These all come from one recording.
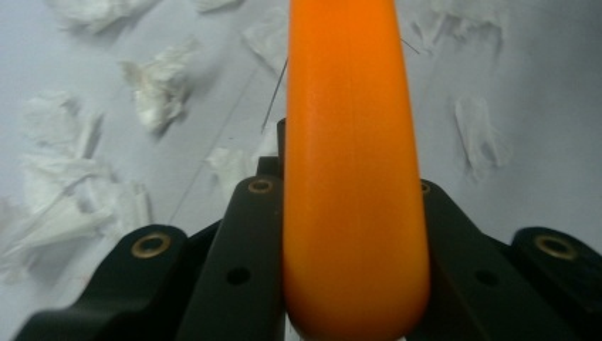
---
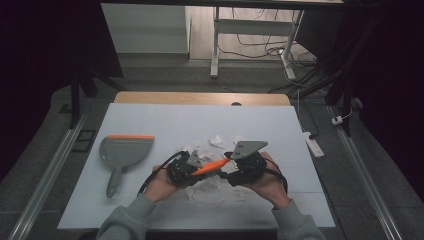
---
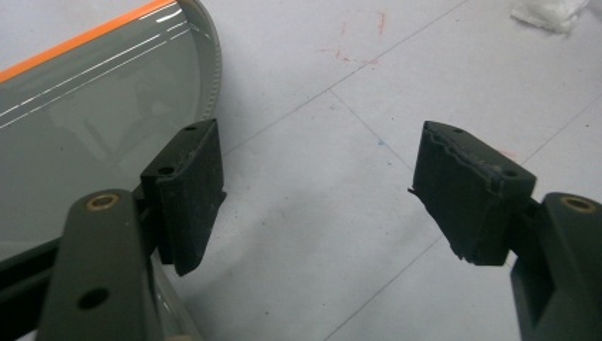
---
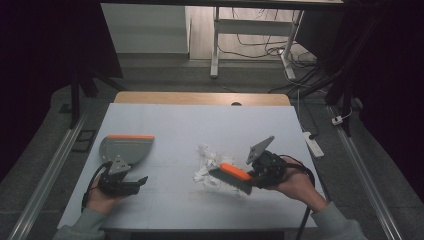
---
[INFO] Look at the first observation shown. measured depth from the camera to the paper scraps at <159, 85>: 16 centimetres
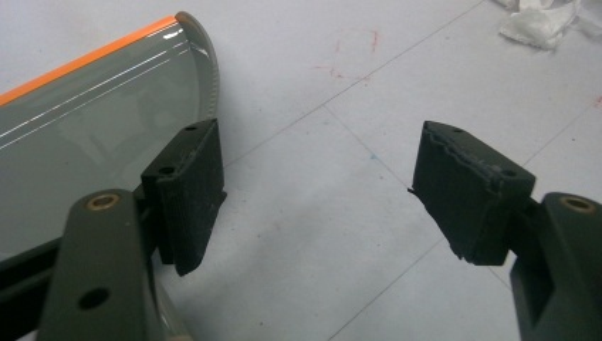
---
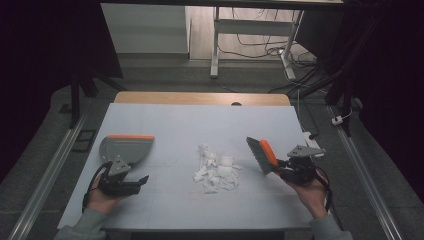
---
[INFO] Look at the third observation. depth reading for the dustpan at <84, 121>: 16 centimetres
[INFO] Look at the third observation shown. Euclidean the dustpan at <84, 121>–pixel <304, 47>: 13 centimetres
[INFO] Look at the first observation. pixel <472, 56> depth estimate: 17 centimetres
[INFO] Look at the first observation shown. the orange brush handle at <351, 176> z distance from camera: 6 centimetres
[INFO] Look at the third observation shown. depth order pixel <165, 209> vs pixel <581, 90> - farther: pixel <581, 90>
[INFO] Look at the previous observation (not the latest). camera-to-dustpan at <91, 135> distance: 17 centimetres
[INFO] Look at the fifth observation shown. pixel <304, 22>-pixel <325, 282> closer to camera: pixel <325, 282>
